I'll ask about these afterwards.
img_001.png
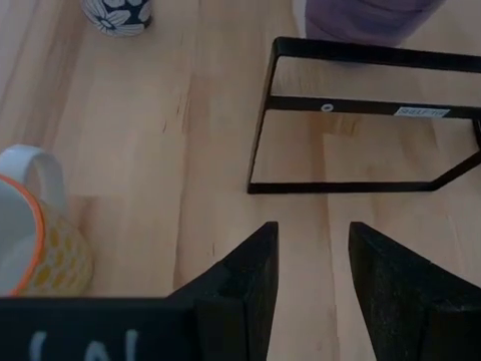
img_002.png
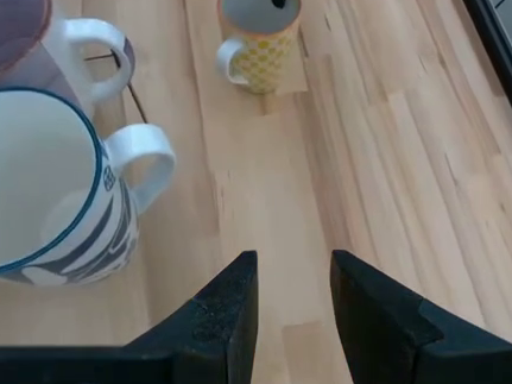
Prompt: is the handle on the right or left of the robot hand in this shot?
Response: left

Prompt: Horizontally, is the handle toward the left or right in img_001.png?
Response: left

